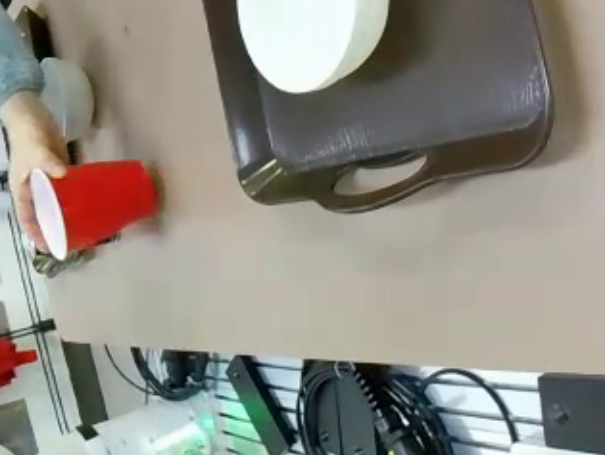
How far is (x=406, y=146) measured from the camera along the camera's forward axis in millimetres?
424

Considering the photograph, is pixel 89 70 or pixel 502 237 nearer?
pixel 502 237

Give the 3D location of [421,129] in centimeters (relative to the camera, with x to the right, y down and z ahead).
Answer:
(7.1, -5.9, 41.2)

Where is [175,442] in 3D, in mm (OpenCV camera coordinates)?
(-198, 338, 1049)

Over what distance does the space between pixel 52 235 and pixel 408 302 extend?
0.37m

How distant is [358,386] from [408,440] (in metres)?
0.10

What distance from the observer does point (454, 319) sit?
1.385ft

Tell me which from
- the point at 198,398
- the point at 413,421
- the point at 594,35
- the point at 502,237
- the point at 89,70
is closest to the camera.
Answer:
the point at 594,35

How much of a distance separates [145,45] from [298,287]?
0.31 metres

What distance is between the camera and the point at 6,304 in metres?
4.28

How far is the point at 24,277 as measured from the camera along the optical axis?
4374 millimetres

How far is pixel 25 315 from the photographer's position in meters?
4.36

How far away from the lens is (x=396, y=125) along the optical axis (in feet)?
1.40

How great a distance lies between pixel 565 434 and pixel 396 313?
0.19m

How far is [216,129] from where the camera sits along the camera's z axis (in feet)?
2.00

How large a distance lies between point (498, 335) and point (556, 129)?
0.13 meters

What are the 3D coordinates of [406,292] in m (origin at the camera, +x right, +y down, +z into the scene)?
(0.069, 0.042, 0.455)

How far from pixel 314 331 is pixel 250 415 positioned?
1.460ft

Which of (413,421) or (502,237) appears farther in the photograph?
(413,421)

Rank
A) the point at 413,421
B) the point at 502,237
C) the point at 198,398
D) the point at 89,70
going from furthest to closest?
the point at 198,398 > the point at 89,70 > the point at 413,421 > the point at 502,237

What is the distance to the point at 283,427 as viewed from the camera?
90.0cm

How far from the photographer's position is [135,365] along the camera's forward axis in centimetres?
125.1

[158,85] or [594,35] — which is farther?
[158,85]
